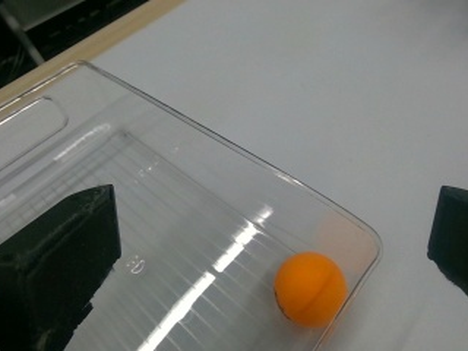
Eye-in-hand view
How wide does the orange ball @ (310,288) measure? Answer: about 3.6cm
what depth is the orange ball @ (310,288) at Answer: about 16.2cm
